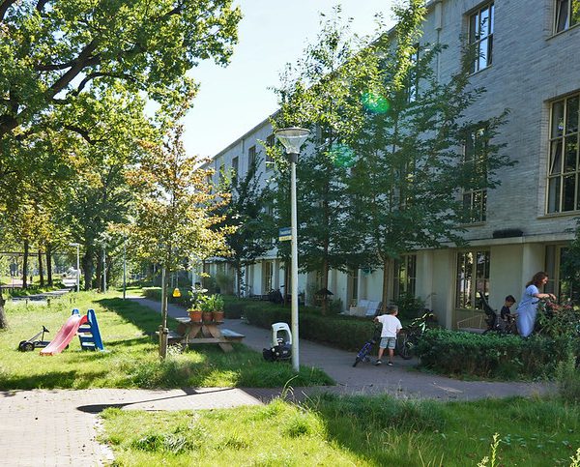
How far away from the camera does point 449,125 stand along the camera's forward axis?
17.5 meters

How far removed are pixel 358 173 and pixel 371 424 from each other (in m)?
10.1

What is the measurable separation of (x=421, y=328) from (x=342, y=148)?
575cm

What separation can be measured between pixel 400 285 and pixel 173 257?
46.0 ft

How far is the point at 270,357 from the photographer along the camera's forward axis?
11.8m

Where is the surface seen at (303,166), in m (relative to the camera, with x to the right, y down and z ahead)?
(0.39, -2.00, 18.45)

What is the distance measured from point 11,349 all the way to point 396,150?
11.0 m

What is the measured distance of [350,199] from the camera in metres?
17.6

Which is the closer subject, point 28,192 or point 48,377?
point 48,377

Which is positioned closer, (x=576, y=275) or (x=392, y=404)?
(x=392, y=404)

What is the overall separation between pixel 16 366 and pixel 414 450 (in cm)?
772

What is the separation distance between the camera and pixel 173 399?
28.3 ft

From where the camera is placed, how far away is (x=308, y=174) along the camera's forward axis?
18125mm

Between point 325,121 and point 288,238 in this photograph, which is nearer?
point 288,238

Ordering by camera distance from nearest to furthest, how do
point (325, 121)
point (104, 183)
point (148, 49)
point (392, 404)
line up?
point (392, 404) < point (148, 49) < point (325, 121) < point (104, 183)

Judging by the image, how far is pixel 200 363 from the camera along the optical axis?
36.3 feet

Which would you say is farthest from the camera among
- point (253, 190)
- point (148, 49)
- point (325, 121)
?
point (253, 190)

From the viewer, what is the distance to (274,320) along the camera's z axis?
21.3 meters

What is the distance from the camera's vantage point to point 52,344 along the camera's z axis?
42.7ft

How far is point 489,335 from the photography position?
12281 mm

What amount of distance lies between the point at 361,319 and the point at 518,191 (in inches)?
225

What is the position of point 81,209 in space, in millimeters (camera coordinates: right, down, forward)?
(-15075, -1749, 44438)

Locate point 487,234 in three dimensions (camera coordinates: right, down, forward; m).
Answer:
(5.89, 0.03, 18.30)
